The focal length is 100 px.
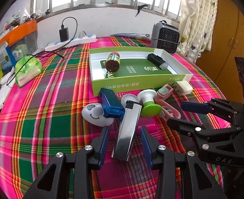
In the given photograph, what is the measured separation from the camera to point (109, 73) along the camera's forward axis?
0.701ft

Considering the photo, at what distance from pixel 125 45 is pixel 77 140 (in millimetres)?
386

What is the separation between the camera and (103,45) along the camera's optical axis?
1.166 feet

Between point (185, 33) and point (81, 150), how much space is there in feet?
2.688

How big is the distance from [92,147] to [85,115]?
0.179ft

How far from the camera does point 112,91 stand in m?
0.154

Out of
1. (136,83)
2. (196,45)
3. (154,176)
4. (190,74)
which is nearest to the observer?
(154,176)

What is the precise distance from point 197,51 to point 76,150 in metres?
1.147

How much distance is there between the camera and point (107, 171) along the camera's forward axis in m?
0.093

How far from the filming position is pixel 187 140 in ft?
0.409

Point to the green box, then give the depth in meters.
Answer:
[140, 83], 0.174 meters

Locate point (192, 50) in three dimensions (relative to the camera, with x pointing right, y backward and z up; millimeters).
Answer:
(697, -704, 489)

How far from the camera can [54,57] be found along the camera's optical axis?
0.280 meters

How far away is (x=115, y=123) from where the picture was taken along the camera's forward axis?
0.139 m

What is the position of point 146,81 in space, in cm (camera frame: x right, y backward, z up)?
(4.5, -17.6, 3.2)

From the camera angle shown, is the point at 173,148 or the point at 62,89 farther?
the point at 62,89

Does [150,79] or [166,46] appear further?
[166,46]

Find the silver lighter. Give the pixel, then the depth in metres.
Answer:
[127,130], 0.114 metres

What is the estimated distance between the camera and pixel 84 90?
0.177 metres
